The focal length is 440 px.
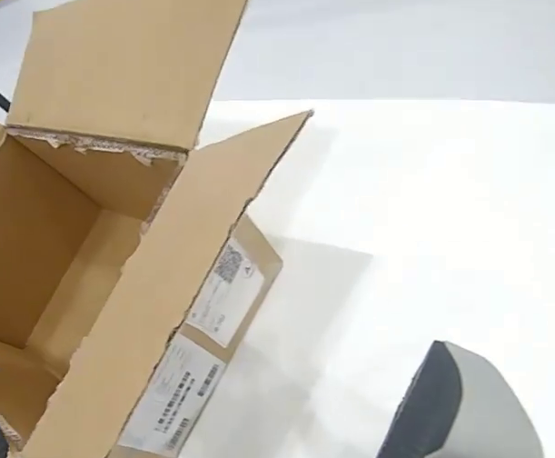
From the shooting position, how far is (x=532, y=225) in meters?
0.350

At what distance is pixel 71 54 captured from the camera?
425mm

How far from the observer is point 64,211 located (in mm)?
545

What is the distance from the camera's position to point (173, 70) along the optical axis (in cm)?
33.6

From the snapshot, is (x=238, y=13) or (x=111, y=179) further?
(x=111, y=179)

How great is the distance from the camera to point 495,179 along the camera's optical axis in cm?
38.2

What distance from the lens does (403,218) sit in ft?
1.297

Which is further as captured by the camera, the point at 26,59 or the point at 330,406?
the point at 26,59

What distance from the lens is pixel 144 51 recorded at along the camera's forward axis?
0.360 meters

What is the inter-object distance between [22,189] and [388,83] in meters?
1.078

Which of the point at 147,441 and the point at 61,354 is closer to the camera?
the point at 147,441

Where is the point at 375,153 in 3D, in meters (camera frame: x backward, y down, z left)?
(-0.445, -0.065, -0.089)

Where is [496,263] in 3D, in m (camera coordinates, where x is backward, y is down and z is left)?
(-0.344, 0.029, -0.160)

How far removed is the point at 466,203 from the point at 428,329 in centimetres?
11.0

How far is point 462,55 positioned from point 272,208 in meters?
1.024

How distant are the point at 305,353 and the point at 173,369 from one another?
0.111 m

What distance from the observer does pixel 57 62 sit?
43.6cm

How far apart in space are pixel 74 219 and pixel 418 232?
416 mm

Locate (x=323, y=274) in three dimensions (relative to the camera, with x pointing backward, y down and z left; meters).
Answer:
(-0.397, 0.045, -0.040)

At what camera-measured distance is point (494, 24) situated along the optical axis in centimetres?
128.3

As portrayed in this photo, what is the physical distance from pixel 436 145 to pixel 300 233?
139 millimetres
